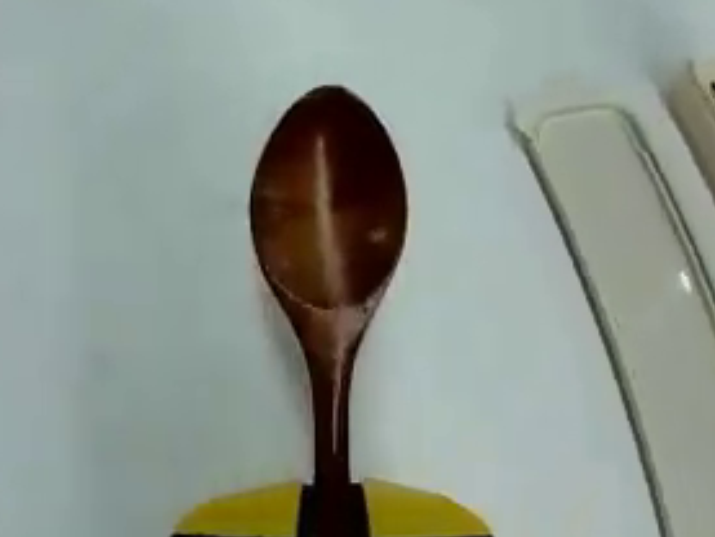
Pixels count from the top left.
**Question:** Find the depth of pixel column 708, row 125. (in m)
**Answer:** Roughly 0.198 m from the viewpoint.

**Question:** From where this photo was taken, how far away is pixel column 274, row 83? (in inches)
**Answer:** Roughly 8.2 in from the viewpoint.

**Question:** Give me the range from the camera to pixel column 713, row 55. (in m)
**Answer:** Looks like 0.236 m.

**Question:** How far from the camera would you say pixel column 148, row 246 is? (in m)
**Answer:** Approximately 0.182 m.

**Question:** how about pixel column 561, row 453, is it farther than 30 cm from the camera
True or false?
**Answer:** False.

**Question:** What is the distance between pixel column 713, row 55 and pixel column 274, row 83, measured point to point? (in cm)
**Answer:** I get 23.5 cm.

